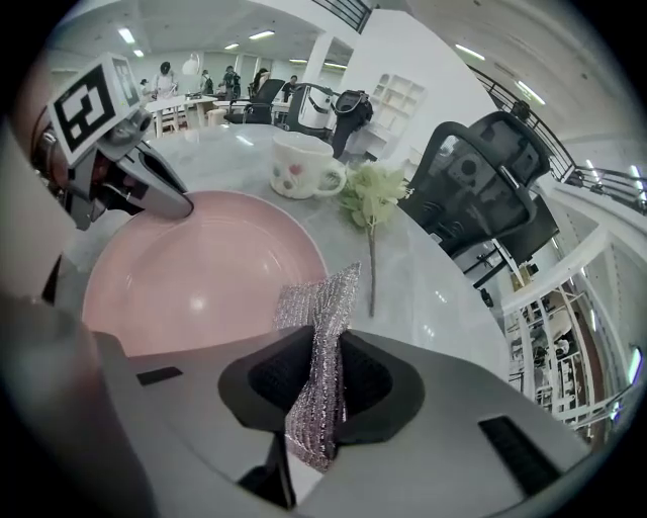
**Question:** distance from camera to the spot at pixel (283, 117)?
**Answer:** 258.2 cm or so.

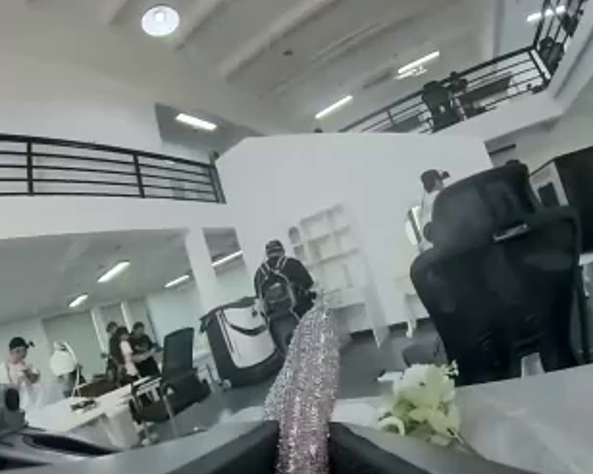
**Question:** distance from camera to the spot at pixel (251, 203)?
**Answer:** 466.1 cm or so.

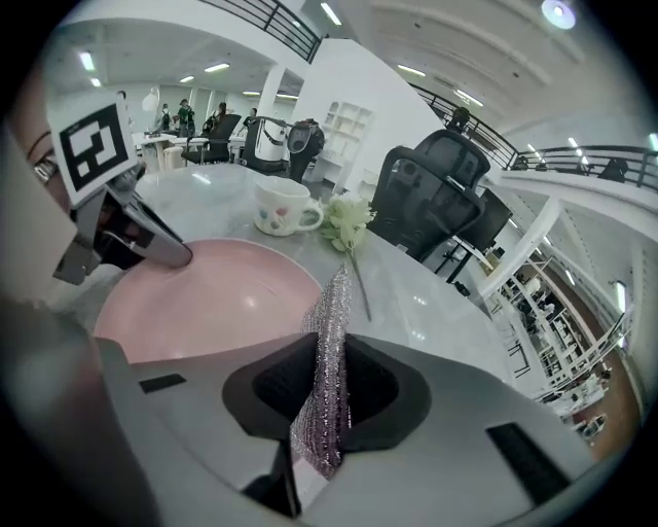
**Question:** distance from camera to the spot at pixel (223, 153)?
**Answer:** 155.7 cm or so.

